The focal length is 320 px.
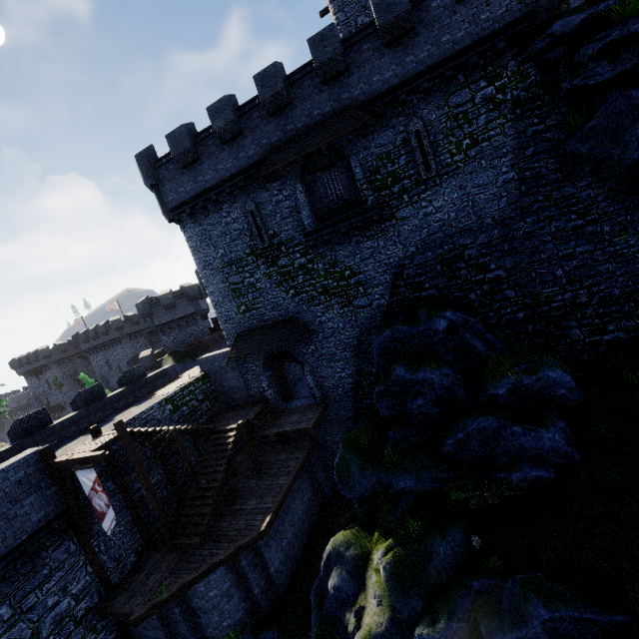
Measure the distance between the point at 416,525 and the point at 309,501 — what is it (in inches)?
356

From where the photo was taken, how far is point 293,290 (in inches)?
730

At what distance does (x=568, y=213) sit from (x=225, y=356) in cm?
1962

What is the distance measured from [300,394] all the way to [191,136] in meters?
17.0

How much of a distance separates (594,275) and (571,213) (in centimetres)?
273

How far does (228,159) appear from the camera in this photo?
1742 cm

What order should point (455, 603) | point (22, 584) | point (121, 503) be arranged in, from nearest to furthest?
point (455, 603), point (22, 584), point (121, 503)

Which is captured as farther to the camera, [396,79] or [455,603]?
[396,79]

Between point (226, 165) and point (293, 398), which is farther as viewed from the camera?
point (293, 398)

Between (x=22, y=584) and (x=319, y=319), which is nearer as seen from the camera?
(x=22, y=584)

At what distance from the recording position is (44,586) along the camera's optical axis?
11820 millimetres

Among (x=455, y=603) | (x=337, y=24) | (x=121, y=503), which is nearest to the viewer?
(x=455, y=603)

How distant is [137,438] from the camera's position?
16.4m

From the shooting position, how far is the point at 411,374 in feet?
44.7

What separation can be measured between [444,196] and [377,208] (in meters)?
3.10

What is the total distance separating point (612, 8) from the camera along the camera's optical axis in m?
10.8

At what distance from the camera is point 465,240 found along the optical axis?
14.8 m

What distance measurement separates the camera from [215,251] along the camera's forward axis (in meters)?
19.5

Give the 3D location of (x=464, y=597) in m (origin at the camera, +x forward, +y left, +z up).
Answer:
(10.48, -4.76, -9.12)

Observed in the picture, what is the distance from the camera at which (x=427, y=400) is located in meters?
13.3

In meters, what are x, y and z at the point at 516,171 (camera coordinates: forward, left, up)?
(13.84, -8.54, 6.42)

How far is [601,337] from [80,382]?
7564 cm

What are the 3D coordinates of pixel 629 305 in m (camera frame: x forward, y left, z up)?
(12.90, -12.52, 0.58)
